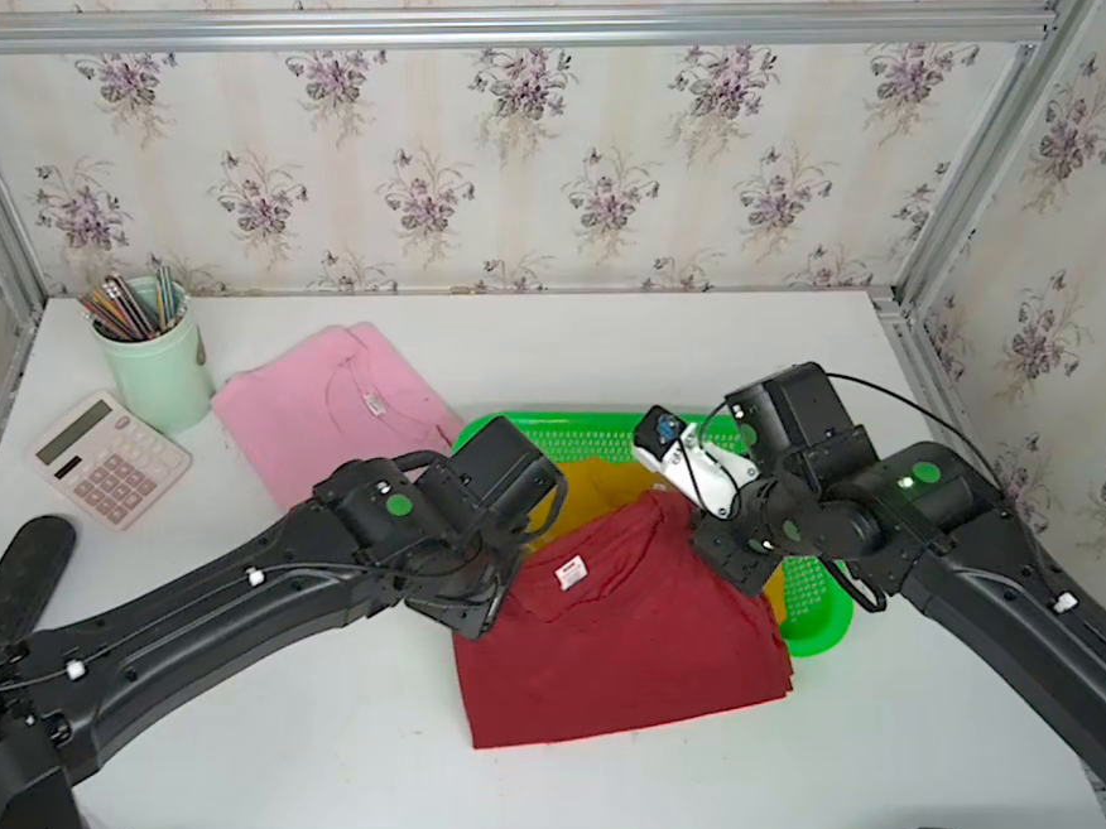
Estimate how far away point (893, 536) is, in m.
0.517
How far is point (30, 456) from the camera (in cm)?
102.6
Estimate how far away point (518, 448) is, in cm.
58.6
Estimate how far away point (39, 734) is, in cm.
41.2
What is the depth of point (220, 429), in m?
1.091
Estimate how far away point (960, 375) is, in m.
1.187
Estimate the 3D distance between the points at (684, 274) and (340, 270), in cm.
47.0
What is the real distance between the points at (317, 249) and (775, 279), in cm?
62.7
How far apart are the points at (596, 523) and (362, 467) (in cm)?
29.6
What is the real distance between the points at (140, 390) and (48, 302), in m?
0.268
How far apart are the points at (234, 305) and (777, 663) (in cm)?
82.8
